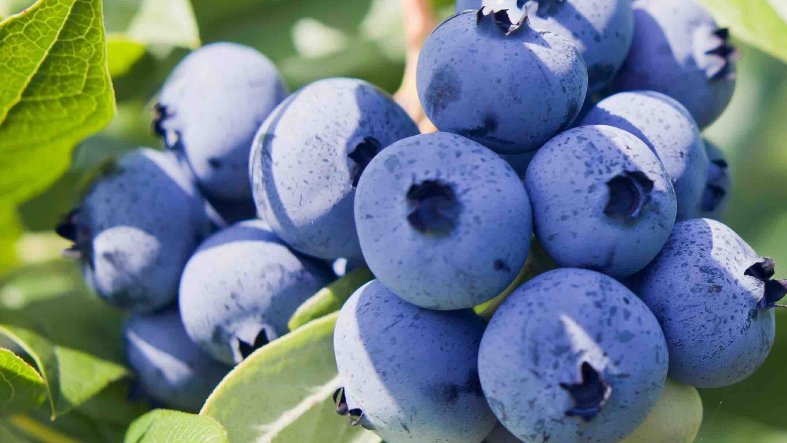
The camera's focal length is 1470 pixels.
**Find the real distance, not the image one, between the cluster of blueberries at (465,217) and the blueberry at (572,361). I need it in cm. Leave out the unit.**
1.5

